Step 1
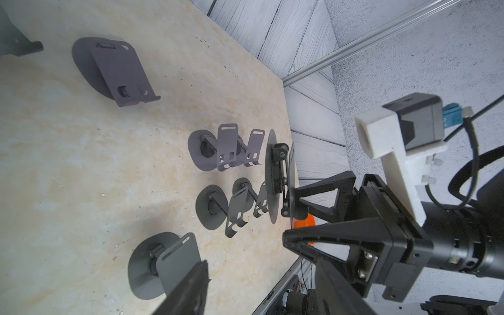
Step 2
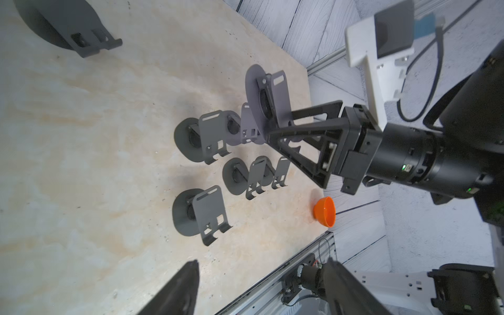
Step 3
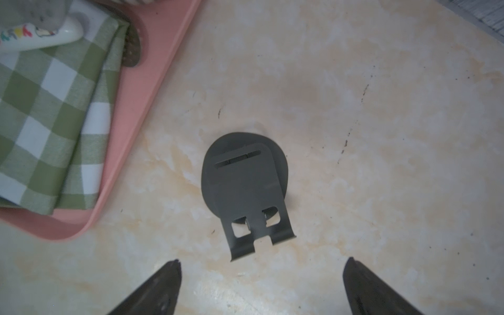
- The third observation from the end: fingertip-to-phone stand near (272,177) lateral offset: Right by 1.5 centimeters.
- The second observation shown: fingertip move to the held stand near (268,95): Right by 1.1 centimeters, up by 6.8 centimeters, forward by 12.9 centimeters.
